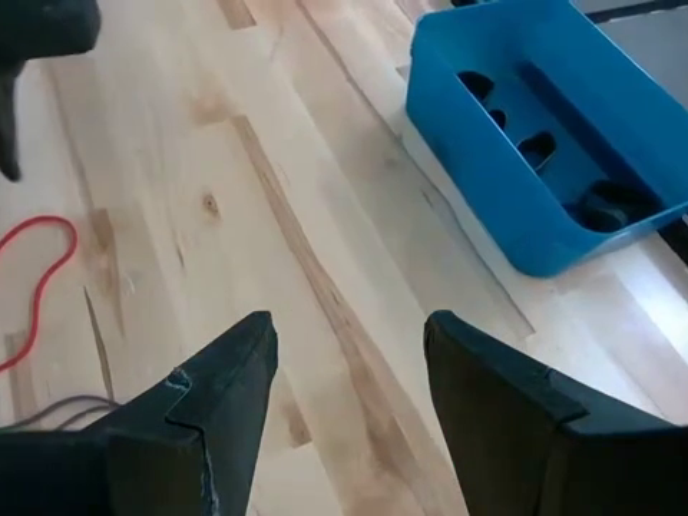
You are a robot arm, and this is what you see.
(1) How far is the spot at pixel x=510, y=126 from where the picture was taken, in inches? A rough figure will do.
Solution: 14
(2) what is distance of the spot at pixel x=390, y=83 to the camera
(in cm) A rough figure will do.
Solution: 37
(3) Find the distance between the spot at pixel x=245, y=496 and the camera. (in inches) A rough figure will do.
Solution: 3
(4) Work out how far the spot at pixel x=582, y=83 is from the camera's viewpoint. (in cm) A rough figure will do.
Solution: 35
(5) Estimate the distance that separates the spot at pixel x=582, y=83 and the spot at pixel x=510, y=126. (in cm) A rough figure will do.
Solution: 6
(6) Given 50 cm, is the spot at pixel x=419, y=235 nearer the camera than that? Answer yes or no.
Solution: Yes.
